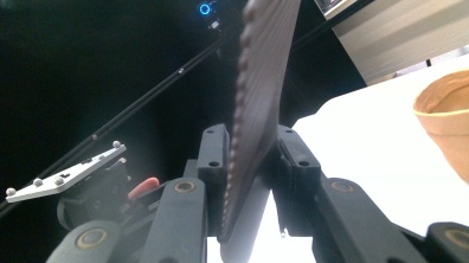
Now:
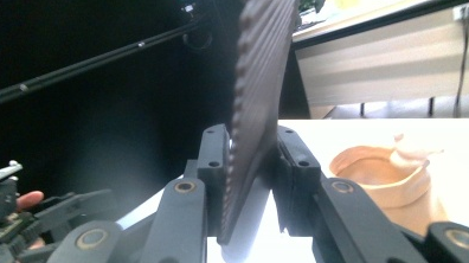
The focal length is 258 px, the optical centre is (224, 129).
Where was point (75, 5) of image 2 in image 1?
[118, 54]
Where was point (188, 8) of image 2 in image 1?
[215, 25]
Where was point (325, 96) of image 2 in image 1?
[379, 66]
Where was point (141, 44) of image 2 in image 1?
[181, 70]
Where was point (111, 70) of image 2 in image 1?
[161, 102]
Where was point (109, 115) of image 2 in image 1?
[169, 143]
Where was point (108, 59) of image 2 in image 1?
[156, 93]
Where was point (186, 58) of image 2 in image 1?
[225, 71]
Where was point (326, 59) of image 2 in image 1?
[369, 27]
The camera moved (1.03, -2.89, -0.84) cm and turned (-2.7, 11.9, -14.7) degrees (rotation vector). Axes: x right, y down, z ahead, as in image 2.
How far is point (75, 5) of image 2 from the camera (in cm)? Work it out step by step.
Same point in image 1: (118, 54)
Lens distortion: small
With the camera's turn undone = (118, 54) rotated by (2.7, -11.9, 14.7) degrees = (75, -4)
Parallax in y = -4 - 5 = -9 px, too small to triangulate
Depth ≈ 115.3 cm
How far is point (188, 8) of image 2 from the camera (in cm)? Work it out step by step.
Same point in image 1: (215, 25)
Lens distortion: small
With the camera's turn undone = (215, 25) rotated by (2.7, -11.9, 14.7) degrees = (190, 3)
Parallax in y = 3 - 8 = -5 px, too small to triangulate
Depth ≈ 147.6 cm
